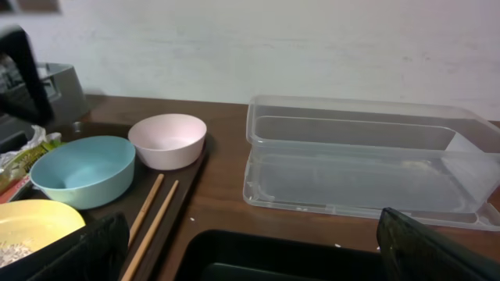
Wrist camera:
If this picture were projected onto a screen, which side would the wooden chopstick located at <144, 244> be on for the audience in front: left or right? Left.
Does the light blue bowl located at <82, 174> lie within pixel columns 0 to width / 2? Yes.
